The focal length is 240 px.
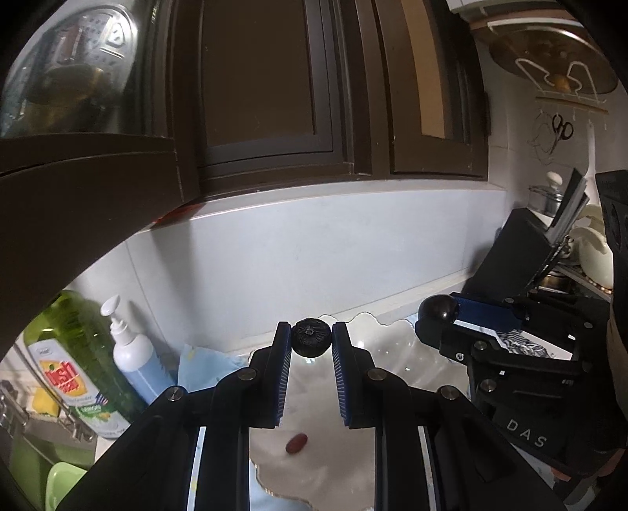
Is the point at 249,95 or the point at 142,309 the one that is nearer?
the point at 142,309

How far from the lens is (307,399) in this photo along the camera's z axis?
0.291 metres

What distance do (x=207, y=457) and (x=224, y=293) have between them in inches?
10.82

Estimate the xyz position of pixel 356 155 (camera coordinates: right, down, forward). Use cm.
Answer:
(8.3, -20.7, 40.8)

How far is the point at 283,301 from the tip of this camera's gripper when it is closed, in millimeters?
213

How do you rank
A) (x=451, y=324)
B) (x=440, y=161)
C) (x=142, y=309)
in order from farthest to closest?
(x=440, y=161) > (x=142, y=309) > (x=451, y=324)

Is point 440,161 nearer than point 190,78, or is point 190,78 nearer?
point 190,78

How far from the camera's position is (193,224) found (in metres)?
0.254

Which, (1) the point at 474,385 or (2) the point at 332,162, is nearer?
(1) the point at 474,385

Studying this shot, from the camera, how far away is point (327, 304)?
0.371m

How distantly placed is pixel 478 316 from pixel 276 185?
315 millimetres

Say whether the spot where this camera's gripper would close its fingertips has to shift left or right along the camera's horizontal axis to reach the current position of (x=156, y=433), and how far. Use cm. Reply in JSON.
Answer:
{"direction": "left", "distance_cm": 4.6}

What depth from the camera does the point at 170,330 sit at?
0.293 metres

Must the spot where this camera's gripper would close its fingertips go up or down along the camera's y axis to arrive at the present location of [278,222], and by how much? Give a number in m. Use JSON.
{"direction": "up", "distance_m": 0.090}

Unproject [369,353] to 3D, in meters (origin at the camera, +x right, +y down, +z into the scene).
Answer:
(0.024, 0.036, 0.095)

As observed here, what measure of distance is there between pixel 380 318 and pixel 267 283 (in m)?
0.211

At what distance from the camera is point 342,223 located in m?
0.323

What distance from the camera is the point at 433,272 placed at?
43.8 cm

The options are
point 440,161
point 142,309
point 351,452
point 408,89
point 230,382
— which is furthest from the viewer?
point 440,161

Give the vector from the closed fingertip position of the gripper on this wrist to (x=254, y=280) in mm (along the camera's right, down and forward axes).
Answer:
(-74, -17, 180)

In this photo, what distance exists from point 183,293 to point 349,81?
45.0cm

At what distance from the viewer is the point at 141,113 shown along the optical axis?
158mm

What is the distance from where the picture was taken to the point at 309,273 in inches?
13.24

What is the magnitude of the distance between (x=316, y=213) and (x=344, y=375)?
247 mm

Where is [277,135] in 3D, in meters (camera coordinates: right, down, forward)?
(-0.060, -0.235, 0.384)

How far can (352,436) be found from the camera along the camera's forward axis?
0.779ft

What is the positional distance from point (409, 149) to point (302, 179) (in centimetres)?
21.2
